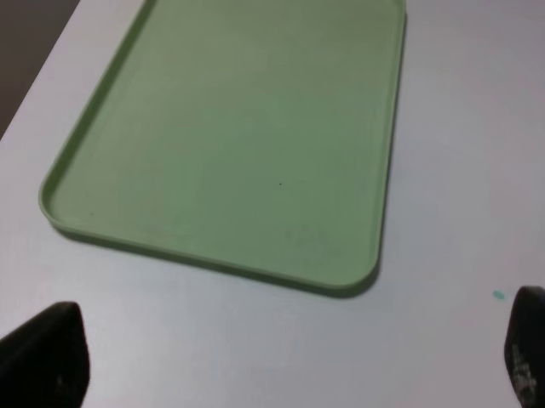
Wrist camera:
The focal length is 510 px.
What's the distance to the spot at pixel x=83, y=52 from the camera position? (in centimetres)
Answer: 49.1
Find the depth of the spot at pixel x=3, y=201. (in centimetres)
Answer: 39.7
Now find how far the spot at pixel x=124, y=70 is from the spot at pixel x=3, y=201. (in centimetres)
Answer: 16.2
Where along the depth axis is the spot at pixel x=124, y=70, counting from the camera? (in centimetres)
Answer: 48.0
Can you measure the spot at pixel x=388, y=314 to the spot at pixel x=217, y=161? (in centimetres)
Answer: 18.4
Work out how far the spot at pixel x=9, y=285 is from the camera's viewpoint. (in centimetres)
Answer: 36.2
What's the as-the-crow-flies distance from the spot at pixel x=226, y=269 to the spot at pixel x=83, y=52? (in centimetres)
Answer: 26.5
